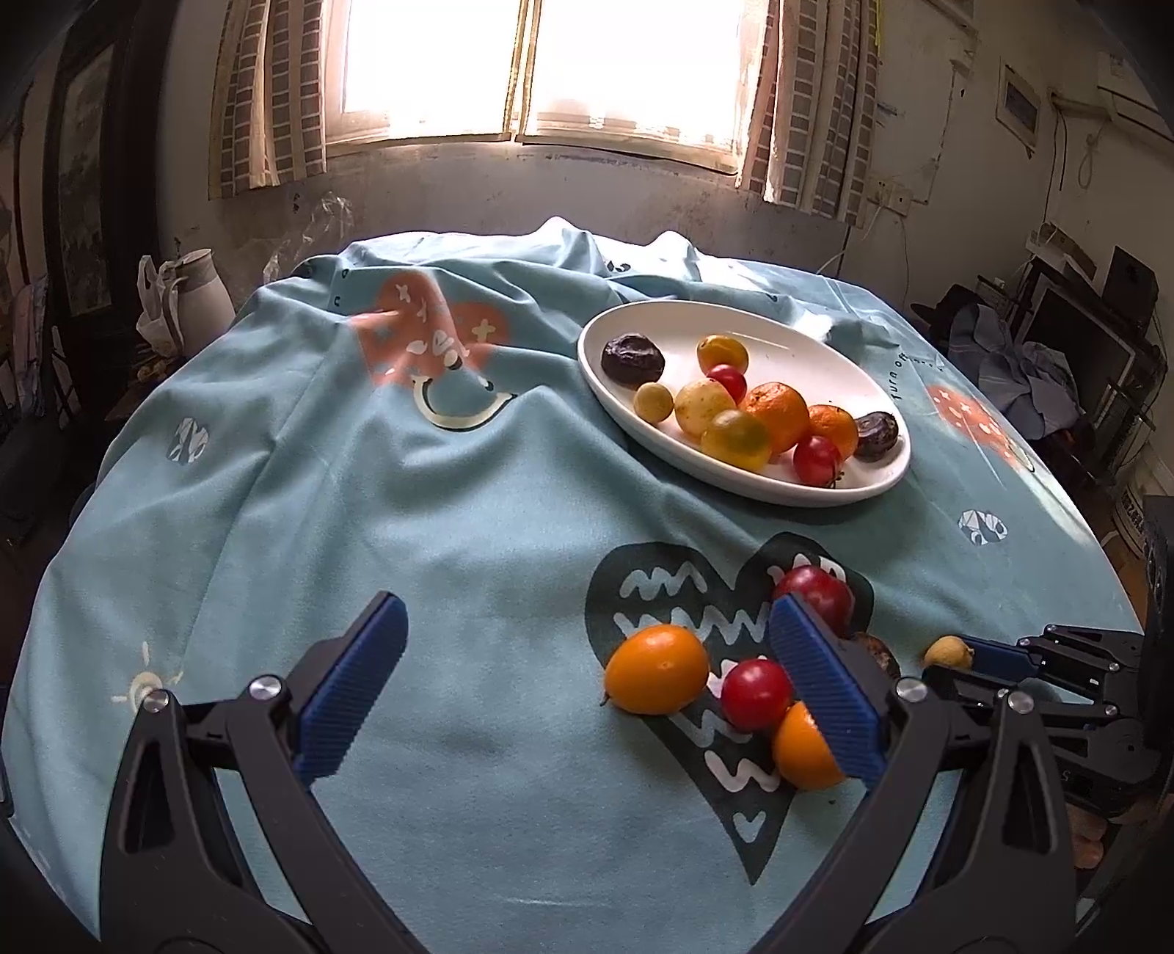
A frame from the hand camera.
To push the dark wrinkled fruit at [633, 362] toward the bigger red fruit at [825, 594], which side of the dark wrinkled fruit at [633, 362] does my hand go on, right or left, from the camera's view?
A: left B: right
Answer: A: left
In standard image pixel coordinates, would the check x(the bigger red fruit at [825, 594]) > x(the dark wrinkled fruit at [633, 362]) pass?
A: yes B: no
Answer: A: yes
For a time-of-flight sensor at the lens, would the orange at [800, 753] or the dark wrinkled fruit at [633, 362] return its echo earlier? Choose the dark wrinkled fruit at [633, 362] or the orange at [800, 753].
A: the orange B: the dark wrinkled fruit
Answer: A: the orange
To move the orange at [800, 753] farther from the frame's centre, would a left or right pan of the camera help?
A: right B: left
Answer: B: left
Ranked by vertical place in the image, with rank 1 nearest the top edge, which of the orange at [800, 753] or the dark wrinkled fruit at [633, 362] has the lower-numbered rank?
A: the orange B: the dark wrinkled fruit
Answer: B: the dark wrinkled fruit
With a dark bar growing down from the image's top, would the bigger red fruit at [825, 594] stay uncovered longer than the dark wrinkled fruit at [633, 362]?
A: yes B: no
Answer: A: yes
